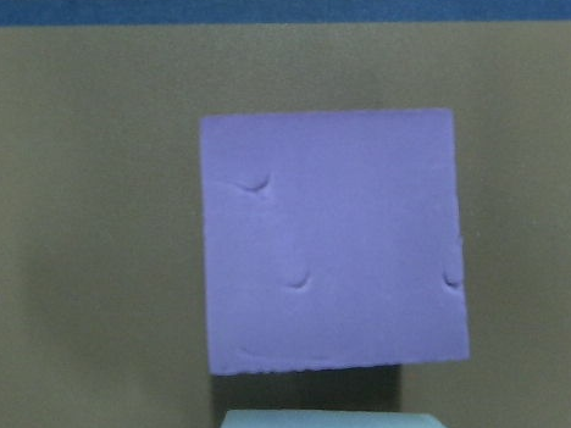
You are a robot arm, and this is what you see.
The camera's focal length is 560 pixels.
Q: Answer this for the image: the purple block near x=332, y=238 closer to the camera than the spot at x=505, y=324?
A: yes
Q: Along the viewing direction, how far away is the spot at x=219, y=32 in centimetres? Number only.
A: 19.2
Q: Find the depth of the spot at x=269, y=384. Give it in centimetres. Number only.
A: 19.1
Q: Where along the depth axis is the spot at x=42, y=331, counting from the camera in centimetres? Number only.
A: 18.8
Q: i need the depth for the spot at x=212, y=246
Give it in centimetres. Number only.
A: 13.1
